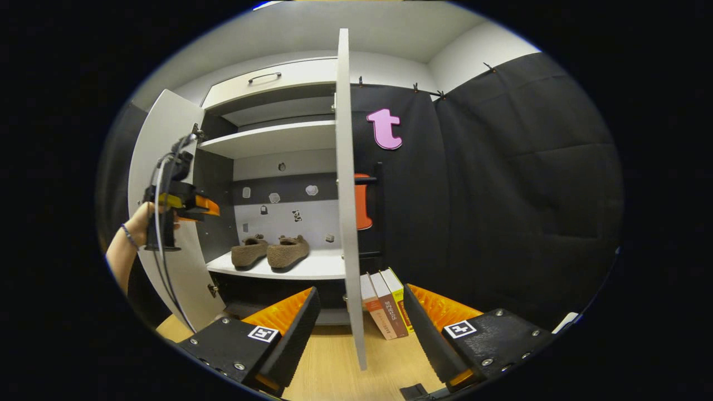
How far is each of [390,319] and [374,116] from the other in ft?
3.72

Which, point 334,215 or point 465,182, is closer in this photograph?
point 334,215

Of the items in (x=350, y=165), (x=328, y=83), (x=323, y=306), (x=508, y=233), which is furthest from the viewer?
(x=508, y=233)

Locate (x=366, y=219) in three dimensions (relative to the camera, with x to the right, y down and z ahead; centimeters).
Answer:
(5.1, 9.1, 95.9)

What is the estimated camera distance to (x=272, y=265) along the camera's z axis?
0.45 meters

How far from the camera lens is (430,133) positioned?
96.8 cm

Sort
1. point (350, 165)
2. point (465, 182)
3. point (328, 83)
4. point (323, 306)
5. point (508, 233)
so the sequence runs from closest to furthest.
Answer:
point (350, 165) < point (328, 83) < point (323, 306) < point (508, 233) < point (465, 182)

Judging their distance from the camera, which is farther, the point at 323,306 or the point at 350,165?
the point at 323,306

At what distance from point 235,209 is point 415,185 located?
0.96m

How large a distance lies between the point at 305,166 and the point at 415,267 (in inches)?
35.10

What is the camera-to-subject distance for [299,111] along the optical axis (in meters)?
0.65

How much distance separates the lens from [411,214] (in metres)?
0.97

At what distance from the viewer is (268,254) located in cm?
46.3

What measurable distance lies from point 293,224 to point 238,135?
0.48 metres

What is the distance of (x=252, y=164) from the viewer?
710 mm

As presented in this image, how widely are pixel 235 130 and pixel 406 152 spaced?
0.95 meters

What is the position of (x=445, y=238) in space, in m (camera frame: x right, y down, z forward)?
(0.554, 0.241, 1.007)

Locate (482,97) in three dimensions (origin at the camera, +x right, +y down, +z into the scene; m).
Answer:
(0.726, -0.709, 0.657)

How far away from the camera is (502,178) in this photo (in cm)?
66.2

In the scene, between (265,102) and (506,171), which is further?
(506,171)

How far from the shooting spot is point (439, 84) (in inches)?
40.01

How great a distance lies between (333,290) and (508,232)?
869 mm

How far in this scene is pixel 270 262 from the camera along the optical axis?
1.499 ft
